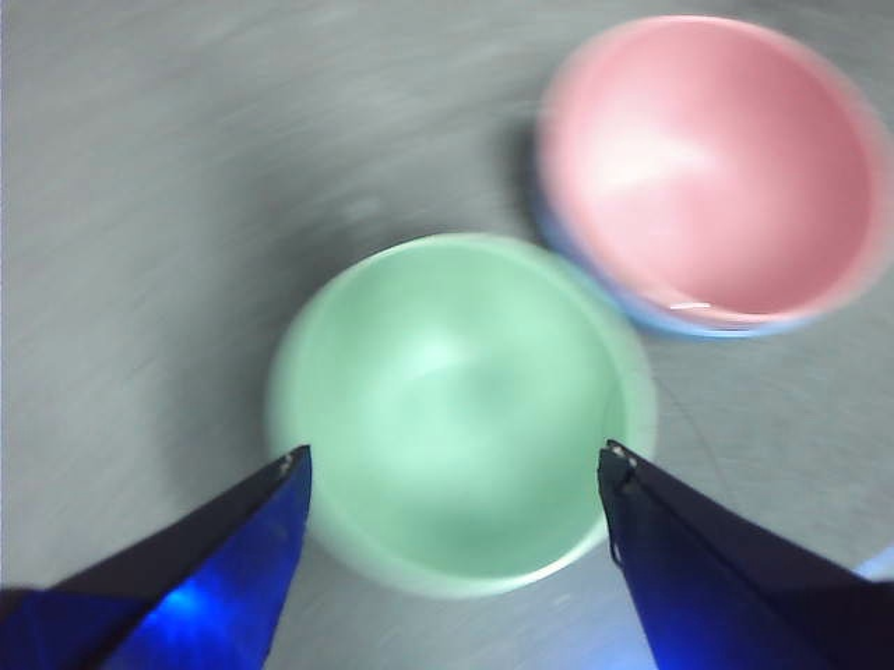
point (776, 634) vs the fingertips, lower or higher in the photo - lower
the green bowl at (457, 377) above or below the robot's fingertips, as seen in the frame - above
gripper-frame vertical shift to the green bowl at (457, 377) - down by 2.7 inches
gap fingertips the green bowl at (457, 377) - 8.4 inches
